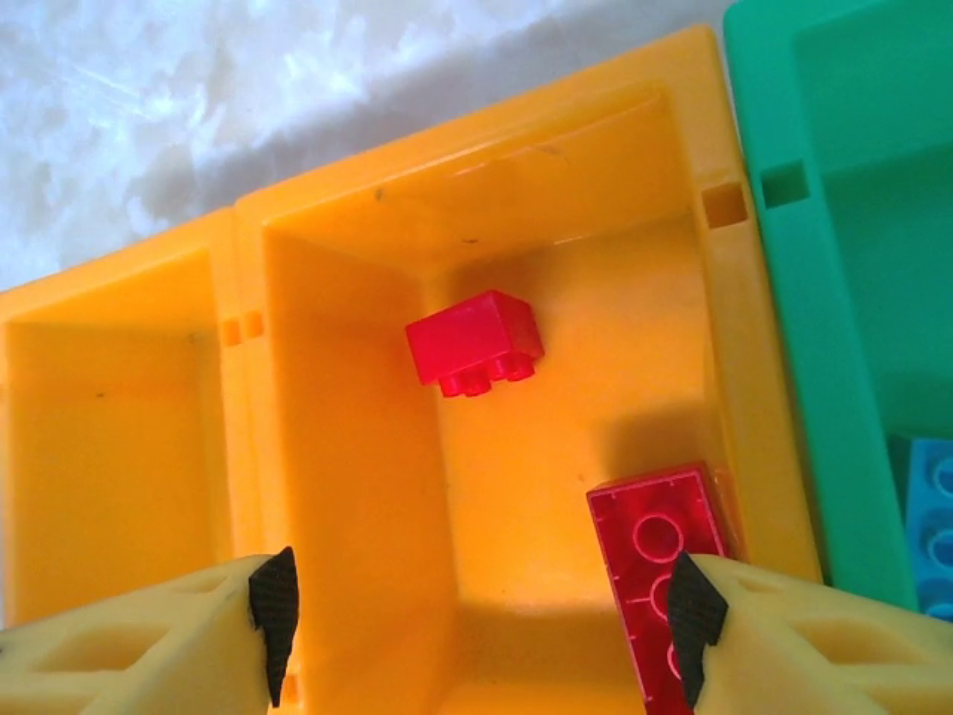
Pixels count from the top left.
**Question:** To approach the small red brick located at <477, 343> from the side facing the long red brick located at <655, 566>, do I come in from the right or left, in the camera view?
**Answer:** Right

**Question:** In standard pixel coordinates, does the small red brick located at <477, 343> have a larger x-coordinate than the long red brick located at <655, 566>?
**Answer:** No

